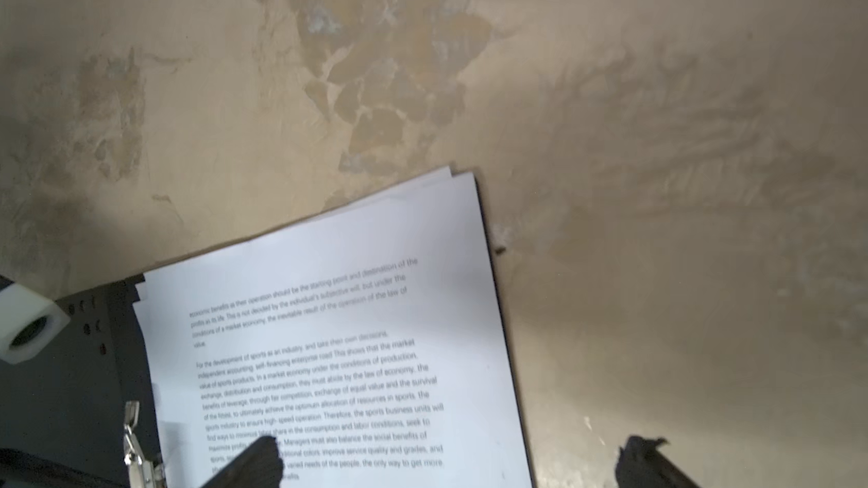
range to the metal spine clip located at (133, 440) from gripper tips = 24.4 cm
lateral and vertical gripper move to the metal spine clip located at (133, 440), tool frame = left by 20.0 cm; down by 10.5 cm
